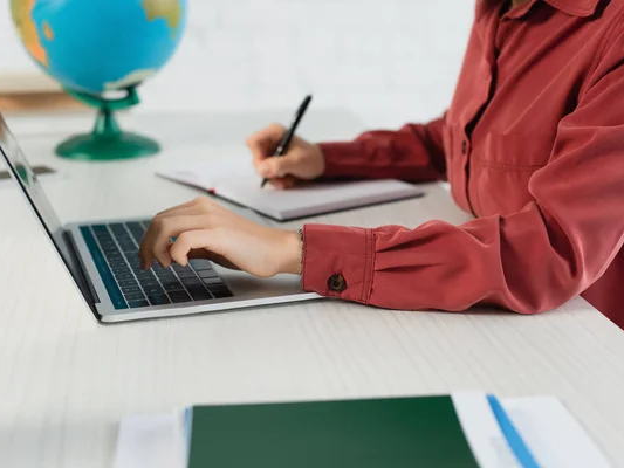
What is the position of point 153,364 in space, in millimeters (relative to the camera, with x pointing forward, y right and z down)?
(654, -128, 105)

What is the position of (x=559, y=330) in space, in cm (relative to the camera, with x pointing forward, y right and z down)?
(73, 22, 9)

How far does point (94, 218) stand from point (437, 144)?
516mm

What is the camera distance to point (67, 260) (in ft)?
2.35

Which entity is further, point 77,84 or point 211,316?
point 77,84

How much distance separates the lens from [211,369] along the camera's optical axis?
645mm

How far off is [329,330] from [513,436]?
22 cm

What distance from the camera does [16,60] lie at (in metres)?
2.02

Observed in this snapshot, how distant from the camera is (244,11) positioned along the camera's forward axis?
212 centimetres

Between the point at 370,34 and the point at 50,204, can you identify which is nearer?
the point at 50,204

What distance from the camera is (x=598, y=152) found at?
29.5 inches

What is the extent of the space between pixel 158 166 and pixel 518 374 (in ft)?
2.53

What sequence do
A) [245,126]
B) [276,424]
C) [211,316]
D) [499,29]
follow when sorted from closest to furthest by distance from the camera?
[276,424] < [211,316] < [499,29] < [245,126]

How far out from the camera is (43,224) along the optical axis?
71 centimetres

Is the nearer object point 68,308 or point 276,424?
point 276,424

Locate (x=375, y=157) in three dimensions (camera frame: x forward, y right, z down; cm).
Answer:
(118, 9, -11)

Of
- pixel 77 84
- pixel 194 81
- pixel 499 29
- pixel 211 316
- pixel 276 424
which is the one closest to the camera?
pixel 276 424

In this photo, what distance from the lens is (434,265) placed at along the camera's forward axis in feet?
2.51

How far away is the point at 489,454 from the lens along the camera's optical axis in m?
0.52

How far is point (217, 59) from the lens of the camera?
2.15 m

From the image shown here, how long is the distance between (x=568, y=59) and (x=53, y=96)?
1043mm

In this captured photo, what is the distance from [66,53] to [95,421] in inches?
31.3

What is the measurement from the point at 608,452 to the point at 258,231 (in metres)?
0.38
